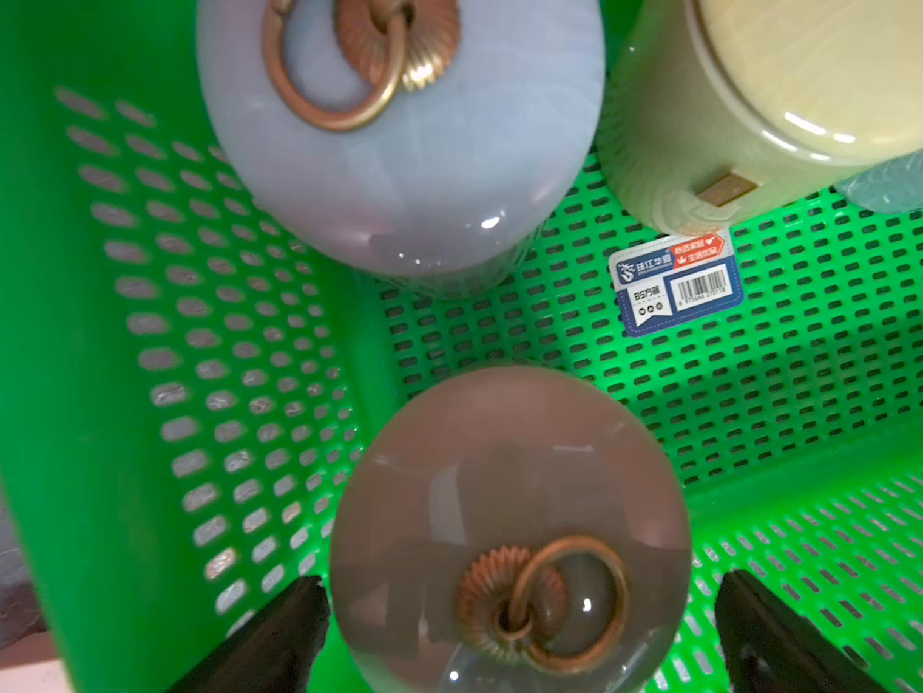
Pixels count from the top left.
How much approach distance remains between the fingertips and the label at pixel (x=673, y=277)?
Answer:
Looks like 10.9 centimetres.
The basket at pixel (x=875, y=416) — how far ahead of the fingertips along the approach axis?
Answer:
Still 9.6 centimetres.
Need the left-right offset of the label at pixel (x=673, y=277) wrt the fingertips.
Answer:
Something like 6.5 centimetres right.
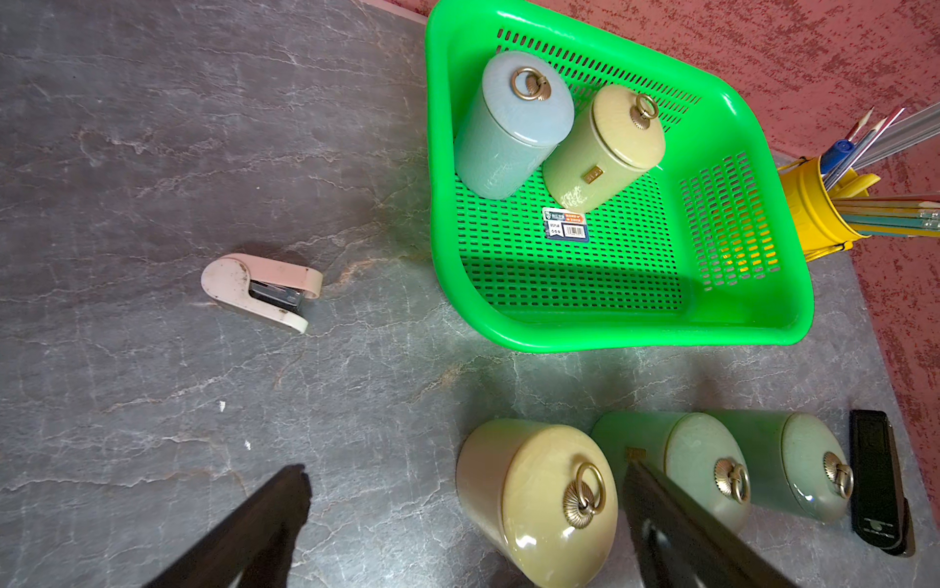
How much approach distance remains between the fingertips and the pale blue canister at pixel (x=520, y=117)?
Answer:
Looks like 20.9 centimetres.
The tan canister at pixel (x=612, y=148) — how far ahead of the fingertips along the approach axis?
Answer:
Still 23.5 centimetres.
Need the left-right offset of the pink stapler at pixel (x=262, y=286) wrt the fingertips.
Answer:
Something like 13.6 centimetres left.
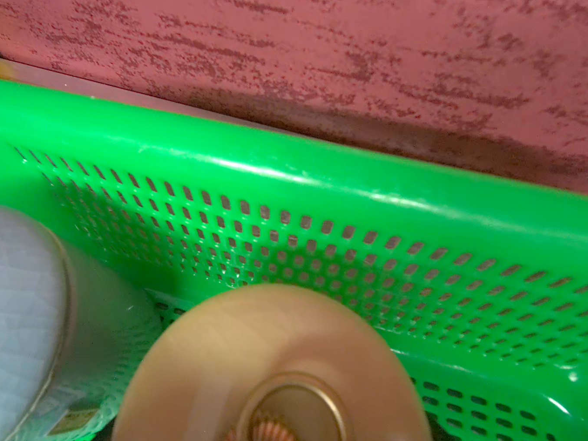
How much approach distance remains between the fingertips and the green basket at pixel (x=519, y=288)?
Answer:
Looks like 2.1 centimetres.
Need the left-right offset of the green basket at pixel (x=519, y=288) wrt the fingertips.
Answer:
Something like 8.4 centimetres right.
